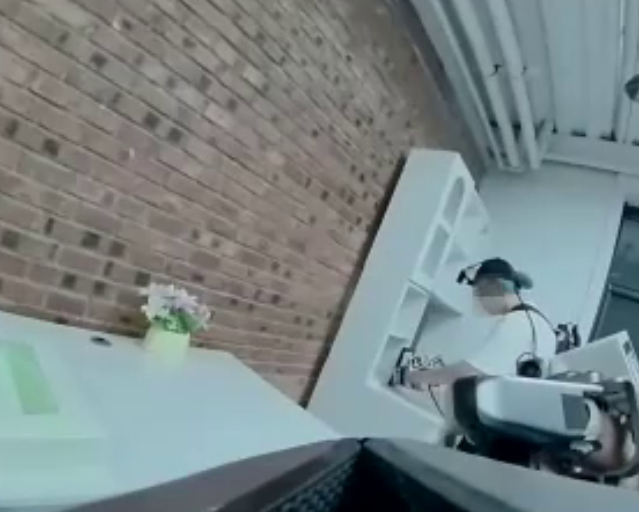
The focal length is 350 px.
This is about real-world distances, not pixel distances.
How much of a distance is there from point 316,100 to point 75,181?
889mm

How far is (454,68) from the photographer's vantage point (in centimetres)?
193.7

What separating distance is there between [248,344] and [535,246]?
7.403 ft

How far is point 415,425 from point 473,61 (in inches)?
78.21

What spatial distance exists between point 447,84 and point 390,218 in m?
1.095

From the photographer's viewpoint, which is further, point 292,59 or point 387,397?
point 387,397

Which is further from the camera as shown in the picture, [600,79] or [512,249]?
[512,249]

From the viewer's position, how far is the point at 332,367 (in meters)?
1.631

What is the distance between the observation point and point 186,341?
0.981m

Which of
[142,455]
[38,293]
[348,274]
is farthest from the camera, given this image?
[348,274]

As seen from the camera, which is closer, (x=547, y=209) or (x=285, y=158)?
(x=285, y=158)

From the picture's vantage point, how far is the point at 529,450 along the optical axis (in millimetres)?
156

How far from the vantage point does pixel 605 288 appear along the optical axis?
215.7cm

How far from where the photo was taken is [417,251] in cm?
157.1

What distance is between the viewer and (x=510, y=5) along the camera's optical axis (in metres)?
1.624

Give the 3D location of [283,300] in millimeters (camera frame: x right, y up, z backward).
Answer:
(-151, -183, -1458)

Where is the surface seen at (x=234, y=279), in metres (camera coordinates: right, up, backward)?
(-0.304, -0.082, -1.254)

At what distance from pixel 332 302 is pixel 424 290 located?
18.45 inches

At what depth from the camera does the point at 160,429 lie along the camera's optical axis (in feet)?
1.955

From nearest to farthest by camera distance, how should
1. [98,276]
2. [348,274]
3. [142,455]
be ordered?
1. [142,455]
2. [98,276]
3. [348,274]

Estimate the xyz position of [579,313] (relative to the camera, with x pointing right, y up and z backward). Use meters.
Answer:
(1.868, -0.416, -2.096)

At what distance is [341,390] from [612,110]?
270.7 cm

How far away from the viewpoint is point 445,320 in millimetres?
2384
